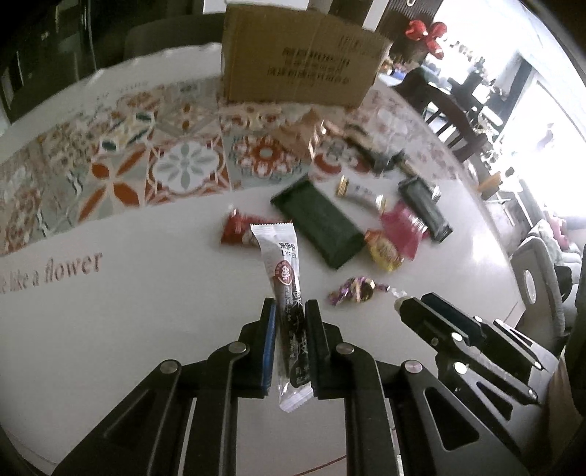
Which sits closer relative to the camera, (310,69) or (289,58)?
(289,58)

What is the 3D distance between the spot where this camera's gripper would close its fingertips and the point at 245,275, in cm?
5.8

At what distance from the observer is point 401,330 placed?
0.181m

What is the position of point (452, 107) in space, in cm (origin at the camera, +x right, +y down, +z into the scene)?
(48.6, -42.7, 44.3)

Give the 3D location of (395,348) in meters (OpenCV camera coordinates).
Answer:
(0.095, 0.089, 0.173)

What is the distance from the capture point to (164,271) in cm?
16.1

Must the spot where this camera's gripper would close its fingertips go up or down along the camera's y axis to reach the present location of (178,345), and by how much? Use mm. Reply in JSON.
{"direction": "down", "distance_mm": 37}

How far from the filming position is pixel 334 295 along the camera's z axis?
17.6cm

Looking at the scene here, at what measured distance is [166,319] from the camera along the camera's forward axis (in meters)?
0.146

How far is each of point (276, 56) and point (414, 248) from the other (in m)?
0.286

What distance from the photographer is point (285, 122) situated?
270 mm

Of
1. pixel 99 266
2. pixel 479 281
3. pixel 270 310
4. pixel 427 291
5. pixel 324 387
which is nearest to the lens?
pixel 324 387

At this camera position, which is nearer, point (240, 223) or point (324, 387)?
point (324, 387)

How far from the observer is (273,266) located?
4.96 inches

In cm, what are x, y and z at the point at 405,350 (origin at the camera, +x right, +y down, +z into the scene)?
(10.6, 9.4, 17.4)

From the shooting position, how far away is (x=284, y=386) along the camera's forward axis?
116mm

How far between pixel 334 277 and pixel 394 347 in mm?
87

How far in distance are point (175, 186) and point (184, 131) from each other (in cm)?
9.3

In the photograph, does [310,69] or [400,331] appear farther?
[310,69]

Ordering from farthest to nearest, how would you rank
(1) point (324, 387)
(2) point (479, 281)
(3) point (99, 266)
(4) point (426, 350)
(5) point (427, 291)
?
1. (2) point (479, 281)
2. (5) point (427, 291)
3. (4) point (426, 350)
4. (3) point (99, 266)
5. (1) point (324, 387)

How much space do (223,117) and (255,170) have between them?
0.109m

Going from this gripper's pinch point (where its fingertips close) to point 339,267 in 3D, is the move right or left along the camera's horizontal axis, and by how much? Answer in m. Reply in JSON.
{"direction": "right", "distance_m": 0.041}

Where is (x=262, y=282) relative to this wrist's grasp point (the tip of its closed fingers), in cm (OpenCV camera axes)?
(-2.2, -0.9, 4.5)

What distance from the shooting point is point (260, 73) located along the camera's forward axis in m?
0.233

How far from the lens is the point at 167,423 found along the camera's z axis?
0.140 ft

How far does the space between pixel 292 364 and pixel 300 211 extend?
130 millimetres

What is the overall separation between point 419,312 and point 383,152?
0.256 meters
